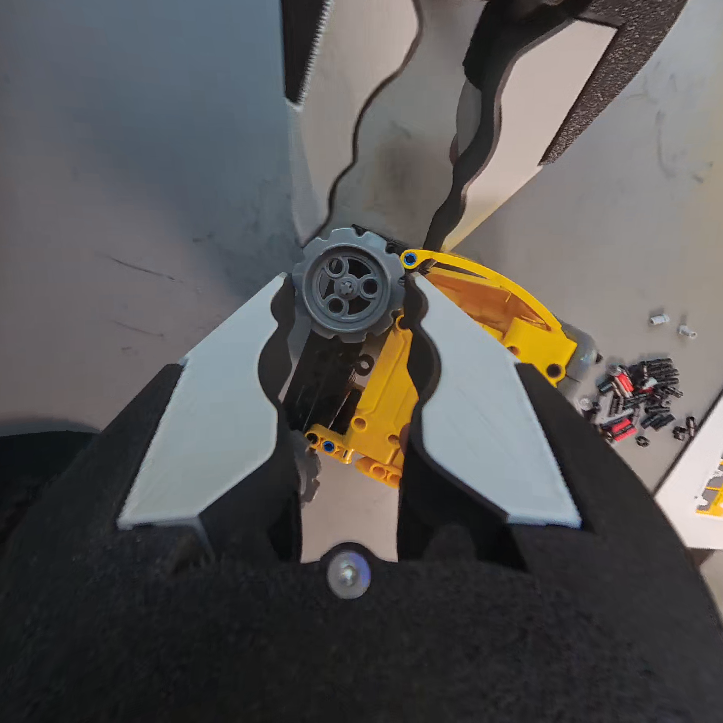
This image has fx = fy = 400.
What is the distance between the camera and the spot at pixel (700,539) in m? 0.38
The spot at pixel (694,476) to the spot at pixel (430,34), how far in m? 0.38
Tell which is farther away: the spot at pixel (430,34) or the spot at pixel (694,476). spot at pixel (694,476)
Estimate the real-world distance between the spot at pixel (700,539) and the spot at pixel (721,551). (in m) 0.04
Could you figure out which of the spot at pixel (44,252) and the spot at pixel (721,551) is farther away? spot at pixel (721,551)
I'd like to know which is nearer the camera: the spot at pixel (580,488) or the spot at pixel (329,64). spot at pixel (580,488)
